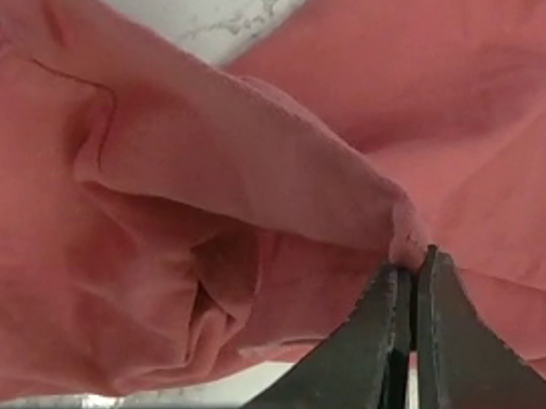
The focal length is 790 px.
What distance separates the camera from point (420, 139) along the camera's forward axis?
0.358 m

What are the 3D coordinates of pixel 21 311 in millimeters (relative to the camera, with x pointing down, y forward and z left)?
(39, 311, 90)

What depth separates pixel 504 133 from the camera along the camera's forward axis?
0.364 metres

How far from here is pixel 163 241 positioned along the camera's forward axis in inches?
11.99

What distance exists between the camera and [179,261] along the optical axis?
0.307m

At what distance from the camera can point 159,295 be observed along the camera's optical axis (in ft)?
1.023

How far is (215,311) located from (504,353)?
234 millimetres

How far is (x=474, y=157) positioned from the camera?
1.179 ft

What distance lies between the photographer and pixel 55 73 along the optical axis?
27.2 centimetres

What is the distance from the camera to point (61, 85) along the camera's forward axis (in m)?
0.277

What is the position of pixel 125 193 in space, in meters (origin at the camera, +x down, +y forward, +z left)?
(-0.004, 0.296, 0.051)

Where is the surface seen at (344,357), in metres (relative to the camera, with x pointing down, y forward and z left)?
(0.019, 0.096, -0.009)

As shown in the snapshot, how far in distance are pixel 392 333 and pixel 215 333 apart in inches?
8.98

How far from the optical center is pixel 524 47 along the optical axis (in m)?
0.384
